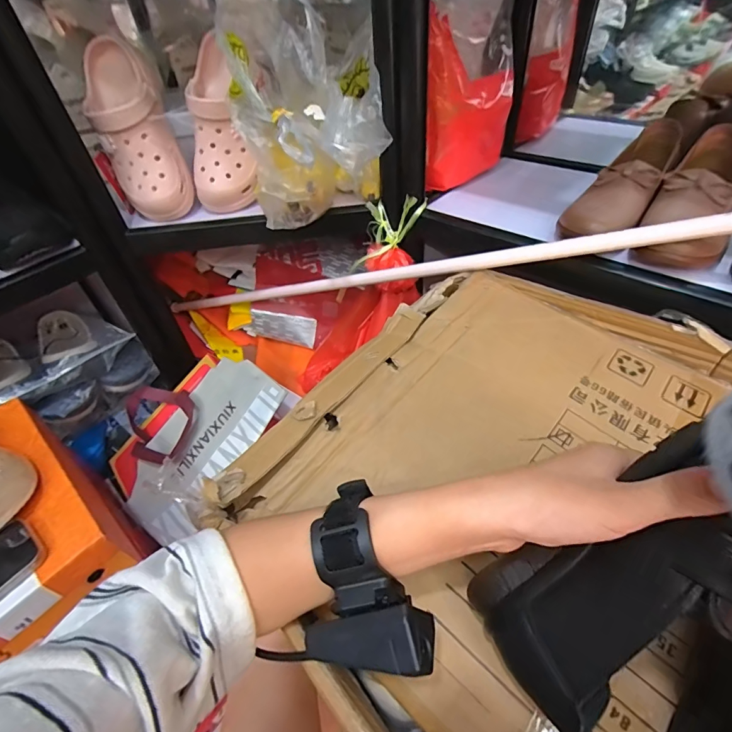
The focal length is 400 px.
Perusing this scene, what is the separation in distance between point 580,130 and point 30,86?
903 millimetres

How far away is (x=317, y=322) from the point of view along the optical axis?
0.81 metres

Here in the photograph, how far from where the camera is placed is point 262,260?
31.24 inches

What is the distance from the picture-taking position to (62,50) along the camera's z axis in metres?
0.89

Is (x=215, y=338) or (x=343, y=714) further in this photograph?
(x=215, y=338)

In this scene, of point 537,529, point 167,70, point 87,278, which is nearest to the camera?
point 537,529

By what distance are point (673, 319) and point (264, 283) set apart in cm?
65.7

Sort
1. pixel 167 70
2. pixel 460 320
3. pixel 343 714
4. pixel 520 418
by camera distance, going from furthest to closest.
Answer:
pixel 167 70
pixel 460 320
pixel 520 418
pixel 343 714

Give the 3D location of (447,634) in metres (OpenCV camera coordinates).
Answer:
(0.056, 0.186, 0.279)

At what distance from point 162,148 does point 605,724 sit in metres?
0.79

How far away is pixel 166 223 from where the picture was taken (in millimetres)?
629

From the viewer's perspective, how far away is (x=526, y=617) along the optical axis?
23.0 centimetres

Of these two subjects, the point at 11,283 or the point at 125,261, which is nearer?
the point at 11,283

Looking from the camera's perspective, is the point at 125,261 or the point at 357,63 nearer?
the point at 357,63

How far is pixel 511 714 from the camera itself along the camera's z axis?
0.25m

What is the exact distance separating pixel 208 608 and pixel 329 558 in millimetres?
71

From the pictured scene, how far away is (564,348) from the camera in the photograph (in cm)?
43.4

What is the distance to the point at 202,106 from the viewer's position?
0.58 meters

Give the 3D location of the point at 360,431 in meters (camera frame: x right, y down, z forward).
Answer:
(-0.005, 0.060, 0.369)

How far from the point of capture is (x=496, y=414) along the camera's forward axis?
0.38 m

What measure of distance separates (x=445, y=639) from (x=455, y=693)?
29 millimetres

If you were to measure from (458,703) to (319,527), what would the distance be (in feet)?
0.50

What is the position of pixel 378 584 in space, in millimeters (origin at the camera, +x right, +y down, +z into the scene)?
(7, 124, 229)
